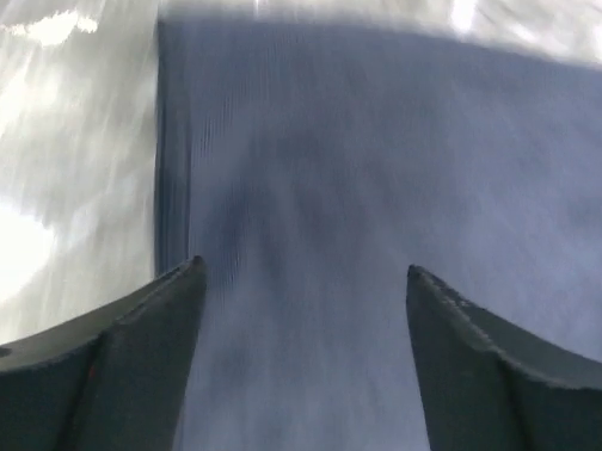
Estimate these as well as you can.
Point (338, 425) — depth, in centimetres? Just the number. 25.7
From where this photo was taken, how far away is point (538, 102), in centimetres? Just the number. 23.7
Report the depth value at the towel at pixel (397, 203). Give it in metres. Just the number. 0.226
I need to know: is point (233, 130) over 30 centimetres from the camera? no
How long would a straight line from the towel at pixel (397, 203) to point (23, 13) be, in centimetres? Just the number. 16.5
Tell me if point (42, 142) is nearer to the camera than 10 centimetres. no
